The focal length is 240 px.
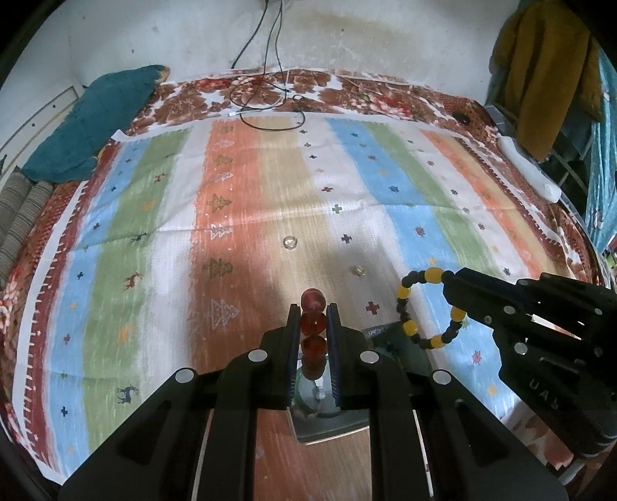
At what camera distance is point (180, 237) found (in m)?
0.324

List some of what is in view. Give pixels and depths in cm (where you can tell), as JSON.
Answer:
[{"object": "metal tray", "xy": [328, 424], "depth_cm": 20.8}, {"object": "striped cushion", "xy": [19, 216]}, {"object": "striped cloth", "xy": [270, 216], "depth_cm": 37.4}, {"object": "teal cloth", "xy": [96, 123]}, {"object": "red bead bracelet", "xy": [312, 324]}, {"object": "small clear ring", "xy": [290, 242]}]

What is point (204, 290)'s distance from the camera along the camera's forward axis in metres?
0.280

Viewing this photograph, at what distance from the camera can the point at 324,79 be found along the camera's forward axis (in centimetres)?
75.0

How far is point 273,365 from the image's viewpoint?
0.073 meters

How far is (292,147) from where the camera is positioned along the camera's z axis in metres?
0.503

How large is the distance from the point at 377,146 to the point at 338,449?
2.075 ft

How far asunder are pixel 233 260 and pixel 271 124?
432 mm

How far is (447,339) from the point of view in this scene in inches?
5.89

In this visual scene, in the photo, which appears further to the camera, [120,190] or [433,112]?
[433,112]

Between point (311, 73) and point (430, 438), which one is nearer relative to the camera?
point (430, 438)

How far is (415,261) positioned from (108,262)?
19.72 inches

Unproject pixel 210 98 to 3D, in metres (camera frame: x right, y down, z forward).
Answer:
(-0.349, -0.534, 0.630)

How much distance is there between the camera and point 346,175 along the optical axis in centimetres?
46.0

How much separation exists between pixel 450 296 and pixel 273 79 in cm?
94.2

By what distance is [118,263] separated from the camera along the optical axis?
0.284m

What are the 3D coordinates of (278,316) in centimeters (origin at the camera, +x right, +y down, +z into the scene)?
(-4.1, 7.5, 28.0)

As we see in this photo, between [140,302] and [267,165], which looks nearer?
[140,302]
